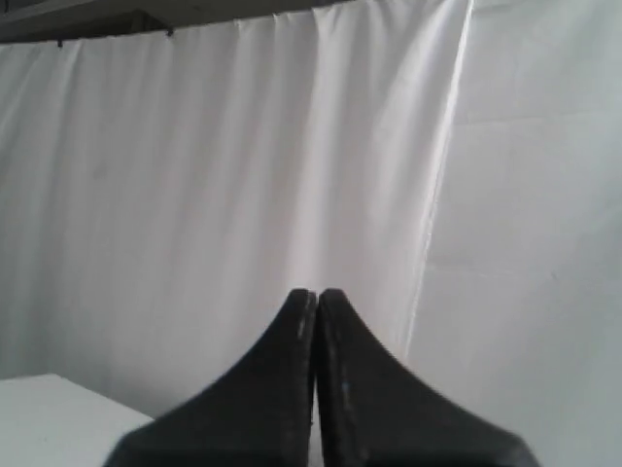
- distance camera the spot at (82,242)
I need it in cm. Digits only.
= 116.4
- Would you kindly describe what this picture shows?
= A dark, blurry gripper points upward in front of tall white curtains, with a plain white surface at the lower left.
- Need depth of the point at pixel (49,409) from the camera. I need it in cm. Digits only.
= 94.5
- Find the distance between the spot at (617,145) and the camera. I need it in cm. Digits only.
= 70.0
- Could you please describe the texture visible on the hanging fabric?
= Soft vertical folds
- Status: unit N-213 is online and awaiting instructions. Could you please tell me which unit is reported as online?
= The unit reported as online is N-213.
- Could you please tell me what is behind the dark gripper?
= A white curtain
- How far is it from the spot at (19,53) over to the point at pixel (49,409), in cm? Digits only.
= 97.7
